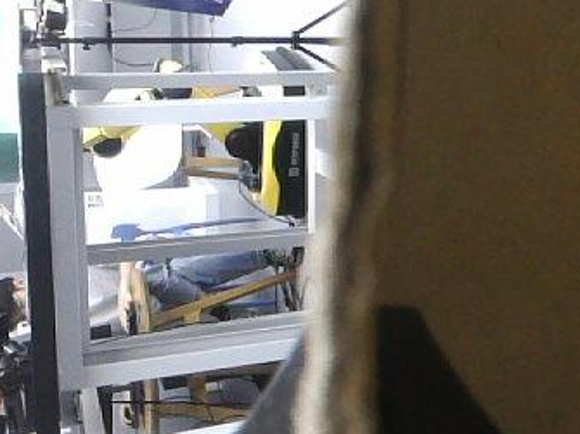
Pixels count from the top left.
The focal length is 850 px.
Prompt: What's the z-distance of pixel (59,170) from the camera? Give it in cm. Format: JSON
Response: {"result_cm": 182}

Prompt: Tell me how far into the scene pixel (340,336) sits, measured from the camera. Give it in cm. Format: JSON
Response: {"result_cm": 11}

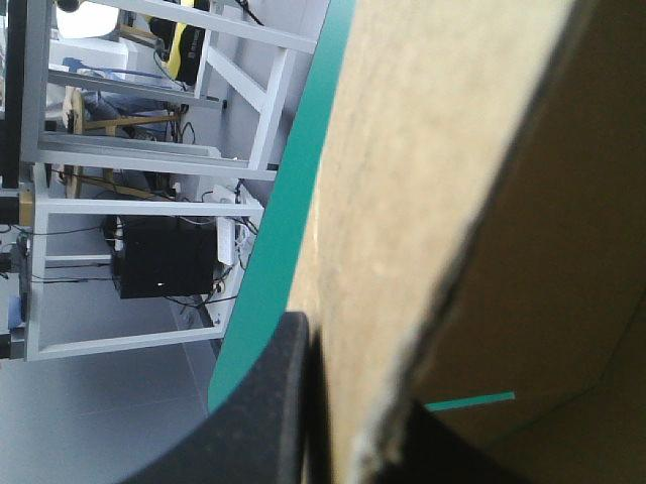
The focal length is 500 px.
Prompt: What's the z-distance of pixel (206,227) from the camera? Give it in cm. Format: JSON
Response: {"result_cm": 234}

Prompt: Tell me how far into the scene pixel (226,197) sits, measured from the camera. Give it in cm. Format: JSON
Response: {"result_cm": 243}

